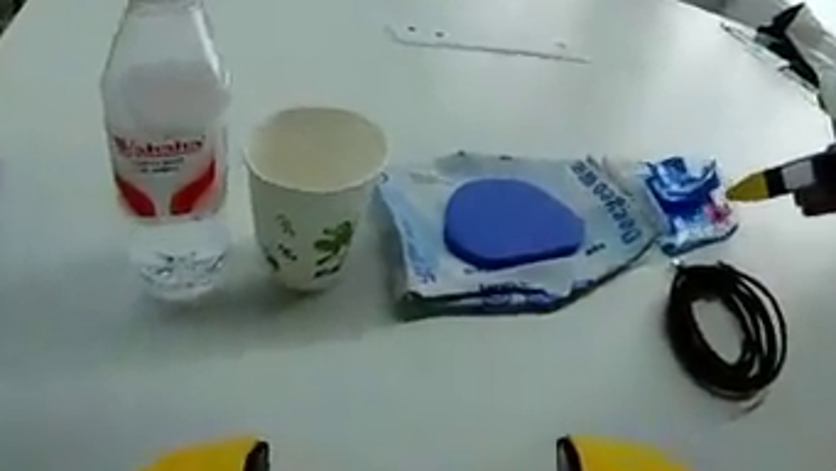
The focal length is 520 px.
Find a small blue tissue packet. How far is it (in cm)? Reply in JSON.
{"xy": [687, 195], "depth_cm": 42.1}
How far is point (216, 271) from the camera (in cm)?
25.9
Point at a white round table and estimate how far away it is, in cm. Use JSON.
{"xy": [400, 415], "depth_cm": 24.0}
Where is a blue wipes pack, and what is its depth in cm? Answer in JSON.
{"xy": [511, 226], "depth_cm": 34.4}
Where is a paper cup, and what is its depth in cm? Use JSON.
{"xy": [315, 195], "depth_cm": 22.1}
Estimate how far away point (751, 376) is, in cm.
29.4
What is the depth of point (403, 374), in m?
0.26
